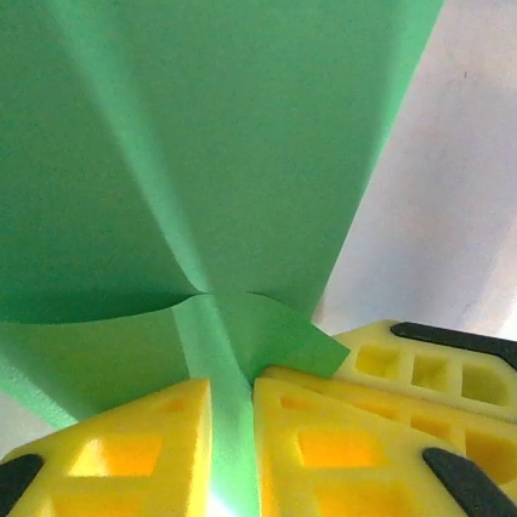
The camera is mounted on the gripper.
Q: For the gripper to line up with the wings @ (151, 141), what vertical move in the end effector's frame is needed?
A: 5.0 centimetres up
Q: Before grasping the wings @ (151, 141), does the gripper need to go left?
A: yes
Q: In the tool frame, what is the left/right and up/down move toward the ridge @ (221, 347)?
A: 0.2 centimetres to the left / 0.0 centimetres up
